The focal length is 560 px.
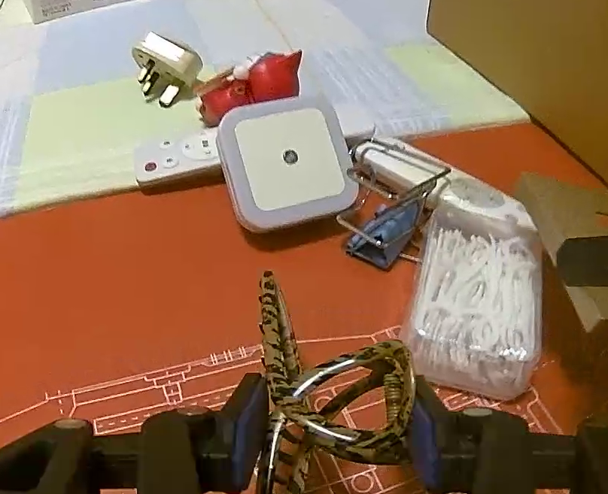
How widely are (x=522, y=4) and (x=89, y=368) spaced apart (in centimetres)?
37.0

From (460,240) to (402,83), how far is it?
209 mm

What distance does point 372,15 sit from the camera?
20.89 inches

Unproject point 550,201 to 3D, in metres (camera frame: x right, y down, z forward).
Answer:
(0.105, -0.020, 0.224)

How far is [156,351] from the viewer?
0.776ft

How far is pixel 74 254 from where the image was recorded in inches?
10.91

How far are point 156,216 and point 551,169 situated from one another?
0.840ft

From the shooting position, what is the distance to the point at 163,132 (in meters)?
0.358

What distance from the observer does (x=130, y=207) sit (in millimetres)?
306

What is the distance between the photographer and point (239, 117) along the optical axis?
0.282 metres

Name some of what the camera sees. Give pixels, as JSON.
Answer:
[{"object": "leopard-print hair clip", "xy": [330, 412]}]

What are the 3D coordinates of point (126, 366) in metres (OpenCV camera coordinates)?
(-0.077, 0.051, 0.229)

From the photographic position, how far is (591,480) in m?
0.074

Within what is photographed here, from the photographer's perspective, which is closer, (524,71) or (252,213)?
(252,213)

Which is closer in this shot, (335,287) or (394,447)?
(394,447)

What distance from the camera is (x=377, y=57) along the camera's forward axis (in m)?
0.455

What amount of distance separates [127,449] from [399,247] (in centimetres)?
20.6

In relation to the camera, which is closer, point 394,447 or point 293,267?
point 394,447
